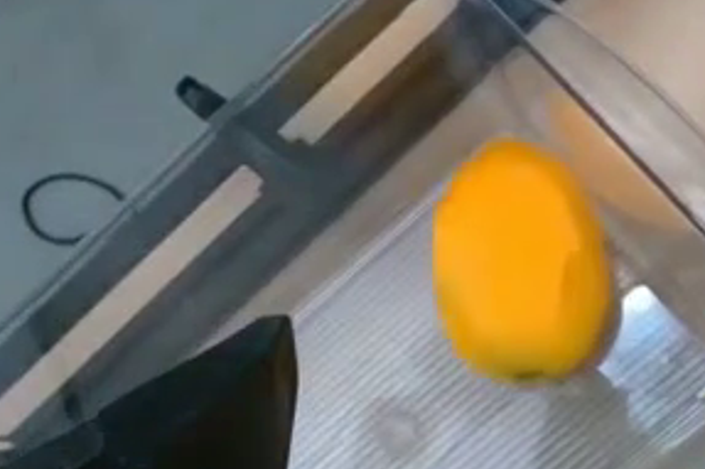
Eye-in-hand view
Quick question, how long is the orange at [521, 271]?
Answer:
74 mm
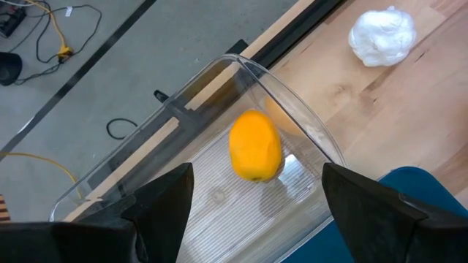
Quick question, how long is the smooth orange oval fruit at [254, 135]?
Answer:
71 mm
